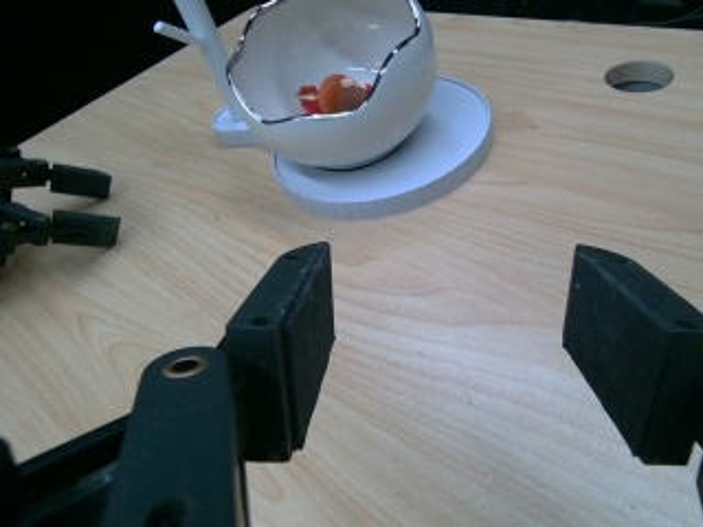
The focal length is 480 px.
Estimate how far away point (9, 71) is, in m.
0.67
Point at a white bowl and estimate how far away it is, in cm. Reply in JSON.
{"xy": [310, 38], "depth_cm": 35.4}
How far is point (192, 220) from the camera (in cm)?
35.3
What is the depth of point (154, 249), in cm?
33.9
